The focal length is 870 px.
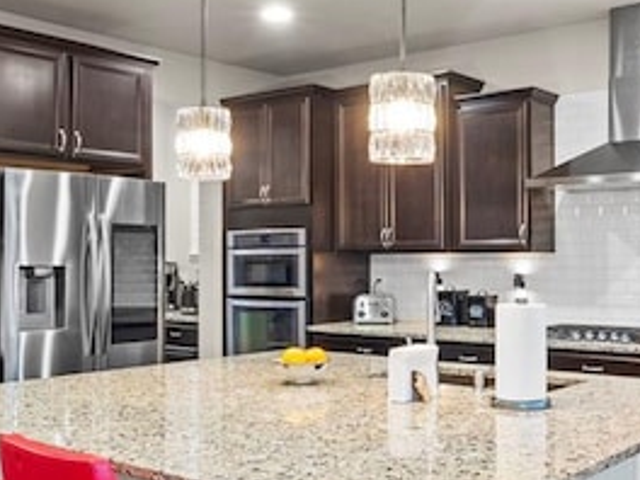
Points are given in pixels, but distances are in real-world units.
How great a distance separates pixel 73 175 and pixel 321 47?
2095 millimetres

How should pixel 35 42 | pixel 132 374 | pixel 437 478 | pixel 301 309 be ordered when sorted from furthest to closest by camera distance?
pixel 301 309 > pixel 35 42 > pixel 132 374 > pixel 437 478

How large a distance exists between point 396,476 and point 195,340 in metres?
4.69

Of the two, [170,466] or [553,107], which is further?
[553,107]

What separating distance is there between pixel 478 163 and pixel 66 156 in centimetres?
233

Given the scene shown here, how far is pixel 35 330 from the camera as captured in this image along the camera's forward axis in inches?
172

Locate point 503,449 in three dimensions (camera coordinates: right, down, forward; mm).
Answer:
(415, 474, 1928)

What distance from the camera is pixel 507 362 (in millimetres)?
2401

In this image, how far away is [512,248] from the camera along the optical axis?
16.6 feet

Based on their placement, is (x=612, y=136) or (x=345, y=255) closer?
(x=612, y=136)

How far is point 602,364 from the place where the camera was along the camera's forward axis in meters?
4.26

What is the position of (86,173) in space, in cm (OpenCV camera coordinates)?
(-130, -37, 504)

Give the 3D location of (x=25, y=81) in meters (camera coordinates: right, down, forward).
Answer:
(-1.46, -0.79, 4.54)

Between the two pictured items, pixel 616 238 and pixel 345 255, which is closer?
pixel 616 238

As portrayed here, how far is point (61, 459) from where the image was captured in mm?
1735

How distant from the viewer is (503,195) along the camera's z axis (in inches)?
201

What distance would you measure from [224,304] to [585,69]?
113 inches

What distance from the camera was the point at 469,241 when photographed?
5.24 m

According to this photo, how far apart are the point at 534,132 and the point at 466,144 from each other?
1.40 feet

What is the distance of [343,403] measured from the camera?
2606 millimetres

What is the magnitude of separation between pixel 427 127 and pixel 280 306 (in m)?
3.22

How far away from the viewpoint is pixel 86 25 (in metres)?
5.42

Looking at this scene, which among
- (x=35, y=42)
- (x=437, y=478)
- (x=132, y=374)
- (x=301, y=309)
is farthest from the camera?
(x=301, y=309)
